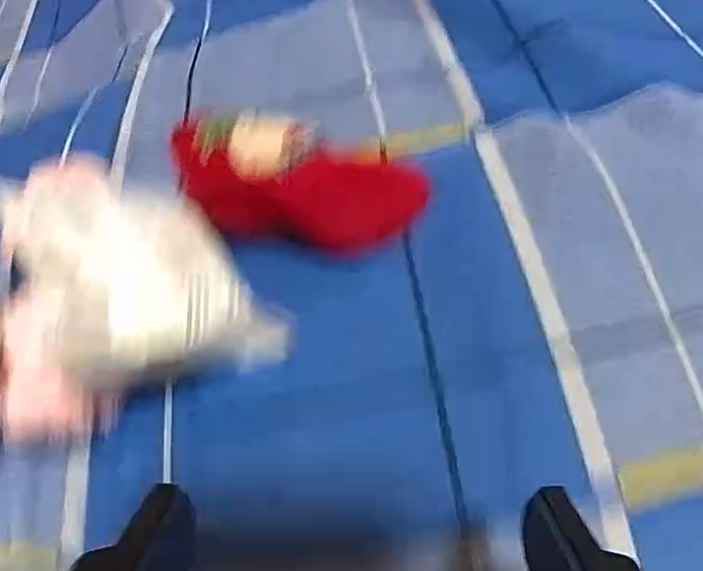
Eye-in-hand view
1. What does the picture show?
A blurry view past two dark gripper tips shows a red item and some white and pink items on a blue and grey checked cloth.
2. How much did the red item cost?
I can't tell its price from the photo.
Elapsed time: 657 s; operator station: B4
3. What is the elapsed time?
The elapsed time is 657 s.
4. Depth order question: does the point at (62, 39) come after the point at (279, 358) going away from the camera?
Yes.
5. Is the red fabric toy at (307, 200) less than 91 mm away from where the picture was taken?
No.
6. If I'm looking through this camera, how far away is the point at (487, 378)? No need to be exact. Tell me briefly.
Maybe 182 mm.
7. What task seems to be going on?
The gripper seems to be moving over a patterned cloth to pick up or sort soft-looking items.
